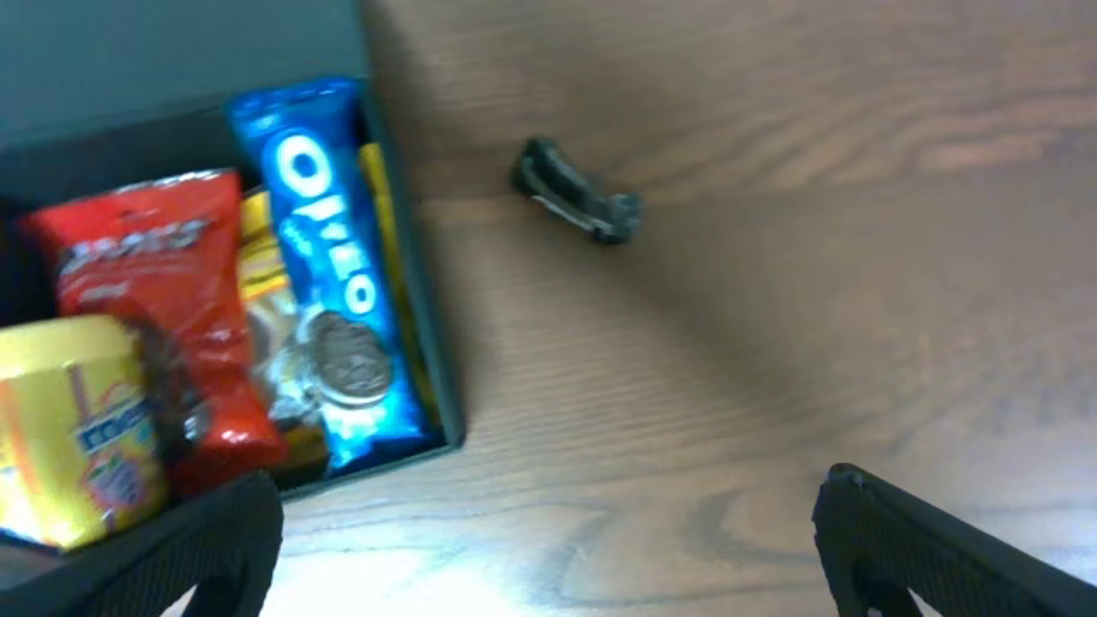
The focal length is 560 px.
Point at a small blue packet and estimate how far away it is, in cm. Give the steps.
Position in the image: (340, 360)
Endpoints: (289, 88), (362, 456)
Size in the image = √((362 − 289)² + (456 − 88)²) = 375 px
True size ≈ 16.9 cm
Distance = focal length × true size ÷ size in the image = 560 × 16.9 ÷ 375 = 25.2 cm
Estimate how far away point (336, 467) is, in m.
0.239
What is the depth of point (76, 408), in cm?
22.2
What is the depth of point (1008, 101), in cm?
40.0
